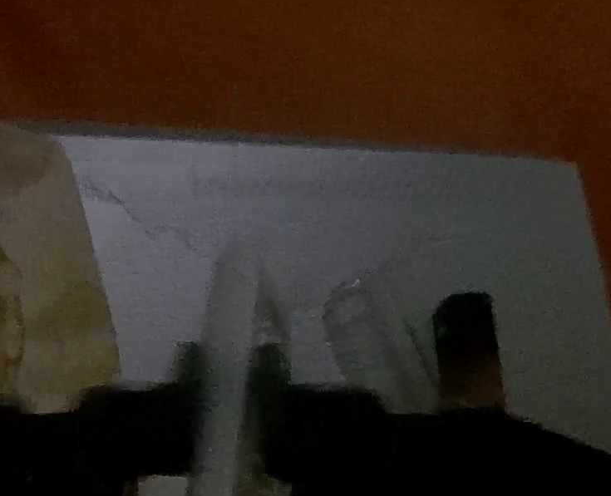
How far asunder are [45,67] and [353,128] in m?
0.18

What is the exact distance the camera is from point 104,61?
1.087ft

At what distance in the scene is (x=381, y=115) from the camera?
37.0cm

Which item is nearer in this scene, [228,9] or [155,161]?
[155,161]

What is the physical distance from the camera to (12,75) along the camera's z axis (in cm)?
31.2

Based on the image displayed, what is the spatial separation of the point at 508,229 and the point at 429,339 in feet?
0.28

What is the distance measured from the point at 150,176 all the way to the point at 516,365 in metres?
0.21

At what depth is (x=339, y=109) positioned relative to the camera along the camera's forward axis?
14.28 inches

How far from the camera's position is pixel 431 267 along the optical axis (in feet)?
1.04

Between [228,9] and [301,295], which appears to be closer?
[301,295]

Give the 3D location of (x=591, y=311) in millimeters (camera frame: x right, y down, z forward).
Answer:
(171, 39, 343)

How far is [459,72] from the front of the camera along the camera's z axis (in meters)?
0.40

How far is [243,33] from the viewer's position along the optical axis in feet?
1.19

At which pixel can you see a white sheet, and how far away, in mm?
(322, 210), 309 mm

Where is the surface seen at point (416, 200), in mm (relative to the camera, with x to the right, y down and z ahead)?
(59, -25, 328)

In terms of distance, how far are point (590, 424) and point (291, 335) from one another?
0.18 meters

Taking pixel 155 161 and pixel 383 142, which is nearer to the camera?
pixel 155 161

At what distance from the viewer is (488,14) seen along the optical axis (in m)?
0.43
